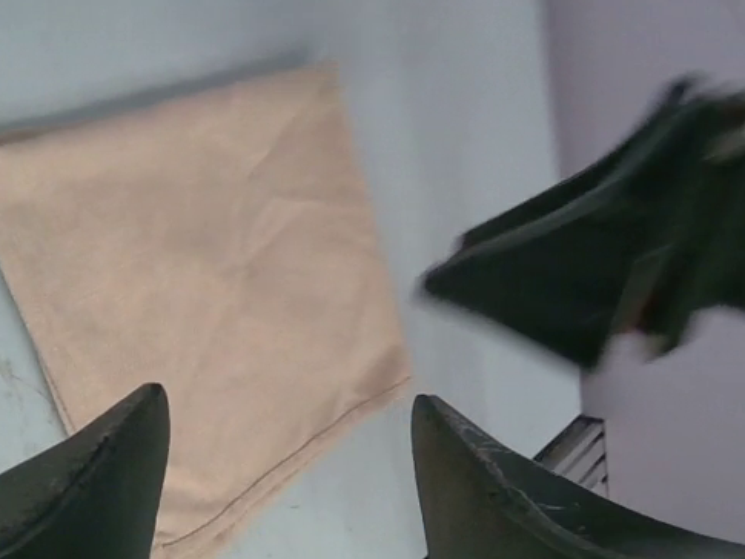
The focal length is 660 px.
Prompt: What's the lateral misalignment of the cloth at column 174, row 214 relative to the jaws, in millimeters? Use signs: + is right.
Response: -64

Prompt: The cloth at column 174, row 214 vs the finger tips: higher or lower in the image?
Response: higher

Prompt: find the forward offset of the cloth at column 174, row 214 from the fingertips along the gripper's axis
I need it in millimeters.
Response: 201

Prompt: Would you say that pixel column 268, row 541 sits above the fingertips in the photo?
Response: no

